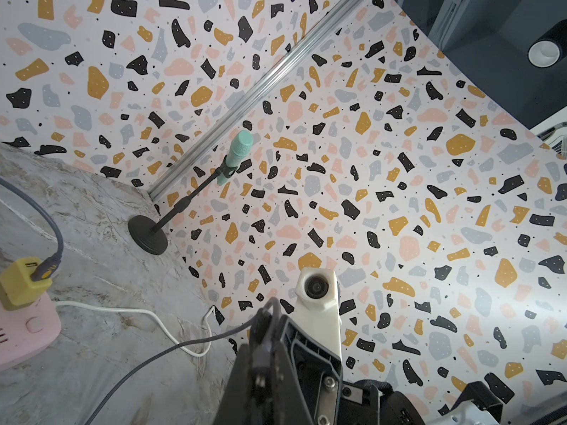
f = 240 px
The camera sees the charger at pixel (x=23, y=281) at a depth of 23.1 cm.
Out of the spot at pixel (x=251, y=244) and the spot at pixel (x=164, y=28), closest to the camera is the spot at pixel (x=164, y=28).
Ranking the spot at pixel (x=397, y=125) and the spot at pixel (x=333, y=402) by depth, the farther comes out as the spot at pixel (x=397, y=125).
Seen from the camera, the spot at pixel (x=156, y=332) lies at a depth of 43.4 cm.
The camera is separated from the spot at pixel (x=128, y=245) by 51.3 cm.
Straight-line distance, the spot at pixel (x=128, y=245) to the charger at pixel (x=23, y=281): 29.1 cm.
